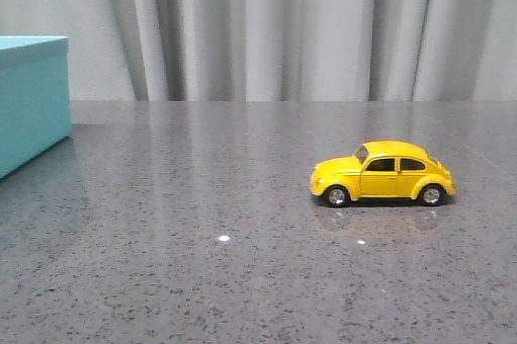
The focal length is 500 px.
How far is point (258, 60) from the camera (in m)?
0.728
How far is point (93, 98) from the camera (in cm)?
75.0
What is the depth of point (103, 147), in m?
0.769
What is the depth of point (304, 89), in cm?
79.1
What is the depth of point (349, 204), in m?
0.358
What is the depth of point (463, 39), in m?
0.748
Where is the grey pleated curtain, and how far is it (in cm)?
(125, 45), 78.7 cm
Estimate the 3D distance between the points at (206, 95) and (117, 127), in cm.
14.5
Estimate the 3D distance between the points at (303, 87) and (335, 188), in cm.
48.5
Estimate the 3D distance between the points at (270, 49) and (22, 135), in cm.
40.4
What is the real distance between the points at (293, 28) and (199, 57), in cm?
16.3
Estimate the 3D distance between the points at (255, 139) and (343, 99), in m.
0.147
